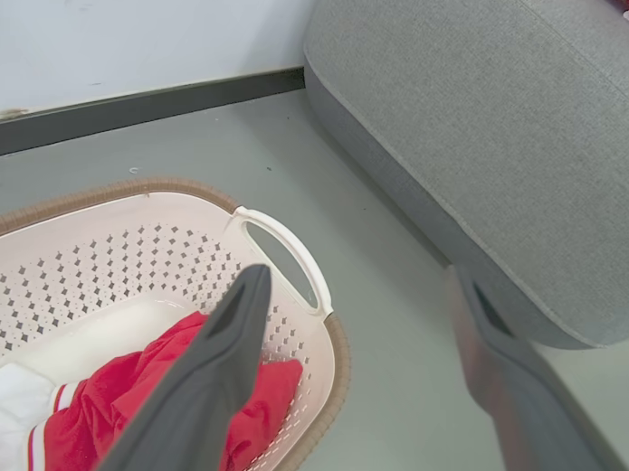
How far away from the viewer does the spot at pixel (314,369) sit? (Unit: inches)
The depth is 14.0 in.
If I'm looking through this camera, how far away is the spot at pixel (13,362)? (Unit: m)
0.380 m.
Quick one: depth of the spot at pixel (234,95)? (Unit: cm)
The camera is 66.7 cm from the spot at pixel (234,95).
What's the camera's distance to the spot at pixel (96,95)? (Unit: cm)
51.6 cm.
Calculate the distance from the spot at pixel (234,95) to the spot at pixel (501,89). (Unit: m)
Straight line: 0.393 m.
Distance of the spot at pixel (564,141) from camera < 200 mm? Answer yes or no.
no
